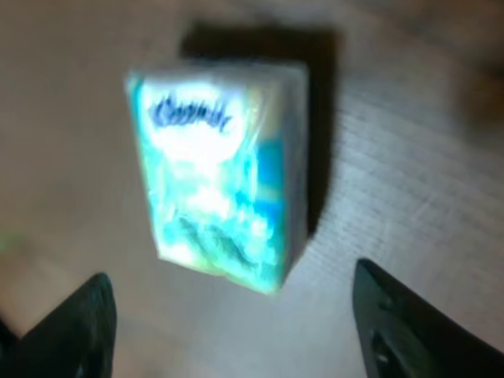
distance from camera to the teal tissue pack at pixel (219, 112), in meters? 0.111 m
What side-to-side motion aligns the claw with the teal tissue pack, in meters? left 0.001 m
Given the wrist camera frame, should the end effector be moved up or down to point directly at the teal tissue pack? up
